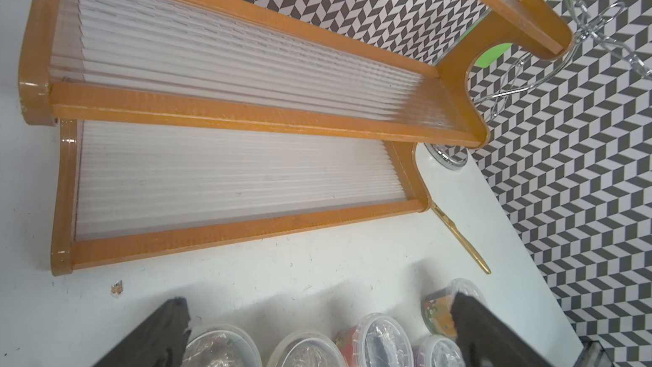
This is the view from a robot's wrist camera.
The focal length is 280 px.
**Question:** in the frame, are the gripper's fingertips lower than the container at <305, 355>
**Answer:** No

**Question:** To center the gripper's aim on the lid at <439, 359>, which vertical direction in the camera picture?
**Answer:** Down

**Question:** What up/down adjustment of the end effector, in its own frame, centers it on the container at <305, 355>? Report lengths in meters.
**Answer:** 0.181 m down

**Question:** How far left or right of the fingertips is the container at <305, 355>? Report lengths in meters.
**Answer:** 0.002 m left

